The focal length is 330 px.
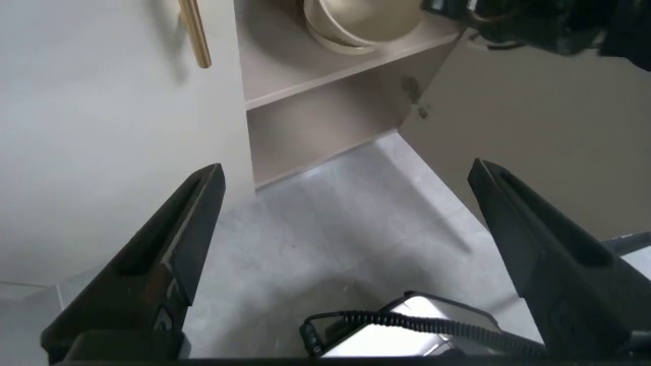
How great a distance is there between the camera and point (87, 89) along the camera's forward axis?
0.873 feet

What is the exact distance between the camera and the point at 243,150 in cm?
49.1

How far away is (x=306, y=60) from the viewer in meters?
0.46

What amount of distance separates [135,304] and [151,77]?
0.27 m

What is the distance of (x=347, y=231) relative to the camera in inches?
30.87

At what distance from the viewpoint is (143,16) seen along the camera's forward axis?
23.8cm

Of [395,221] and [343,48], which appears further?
[395,221]

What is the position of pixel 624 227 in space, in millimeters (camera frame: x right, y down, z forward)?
(412, 55, 455)

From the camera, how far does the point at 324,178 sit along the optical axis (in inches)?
32.18

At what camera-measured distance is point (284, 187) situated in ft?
2.60

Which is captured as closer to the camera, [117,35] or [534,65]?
[117,35]

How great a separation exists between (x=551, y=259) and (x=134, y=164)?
16.12 inches

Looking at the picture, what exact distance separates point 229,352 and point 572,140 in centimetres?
69.0

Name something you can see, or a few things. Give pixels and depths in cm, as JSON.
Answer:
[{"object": "bowl", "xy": [356, 23], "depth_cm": 48.5}]

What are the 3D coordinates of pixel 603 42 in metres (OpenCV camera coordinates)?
(0.200, -0.103, 0.237)

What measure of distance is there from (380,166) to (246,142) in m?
0.46

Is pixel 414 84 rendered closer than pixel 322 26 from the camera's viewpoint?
No

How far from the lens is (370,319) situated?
1.647 feet
